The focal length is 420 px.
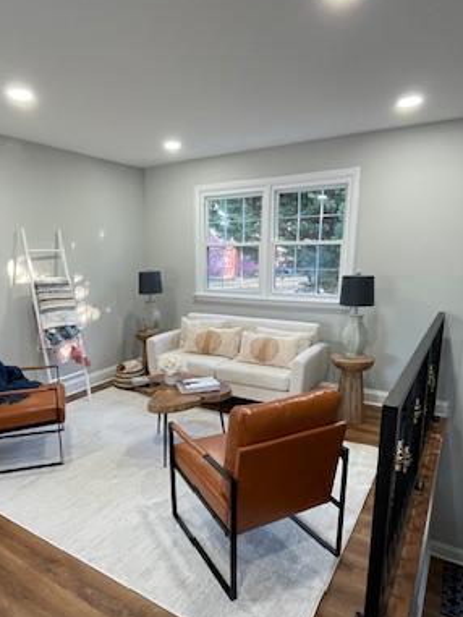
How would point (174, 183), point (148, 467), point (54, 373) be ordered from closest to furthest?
point (148, 467)
point (54, 373)
point (174, 183)

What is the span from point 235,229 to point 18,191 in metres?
2.49

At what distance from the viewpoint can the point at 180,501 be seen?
8.77 feet

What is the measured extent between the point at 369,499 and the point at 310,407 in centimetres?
128

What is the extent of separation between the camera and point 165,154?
5.07 meters

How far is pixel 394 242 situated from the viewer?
14.3 ft

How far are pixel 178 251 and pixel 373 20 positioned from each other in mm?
3714

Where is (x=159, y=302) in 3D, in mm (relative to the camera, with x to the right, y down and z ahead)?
(-1043, -69, 5839)

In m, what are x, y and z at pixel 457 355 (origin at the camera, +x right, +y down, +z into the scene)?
(2.09, 0.46, 4.11)

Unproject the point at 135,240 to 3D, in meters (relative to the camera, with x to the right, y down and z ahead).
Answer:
(-1.36, -0.91, 5.74)

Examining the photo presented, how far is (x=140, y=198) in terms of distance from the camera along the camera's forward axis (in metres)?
5.82

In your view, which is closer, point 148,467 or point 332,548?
point 332,548

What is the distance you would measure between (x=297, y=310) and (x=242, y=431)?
3206 mm

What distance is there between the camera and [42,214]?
444 centimetres

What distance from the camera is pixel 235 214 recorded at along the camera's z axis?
5.27m

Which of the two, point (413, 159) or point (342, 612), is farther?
point (413, 159)

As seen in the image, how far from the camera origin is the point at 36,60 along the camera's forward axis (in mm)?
2533

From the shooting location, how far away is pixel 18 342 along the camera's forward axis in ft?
13.8

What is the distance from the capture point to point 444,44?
8.40ft

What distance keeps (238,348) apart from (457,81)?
292 cm

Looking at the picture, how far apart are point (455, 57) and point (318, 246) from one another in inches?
88.9

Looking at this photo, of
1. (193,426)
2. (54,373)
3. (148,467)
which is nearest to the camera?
(148,467)

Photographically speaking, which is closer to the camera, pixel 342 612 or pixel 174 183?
pixel 342 612
